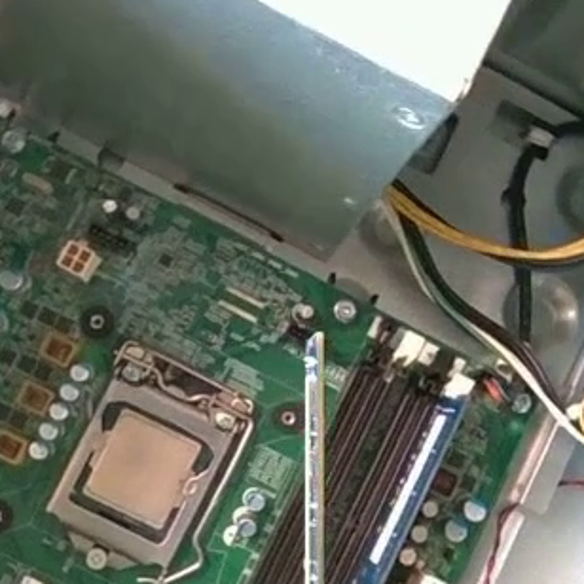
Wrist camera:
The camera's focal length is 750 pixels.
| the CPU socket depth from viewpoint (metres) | 0.257 |
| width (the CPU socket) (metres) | 0.050 |
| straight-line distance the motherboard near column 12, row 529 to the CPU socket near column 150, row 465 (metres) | 0.053 |
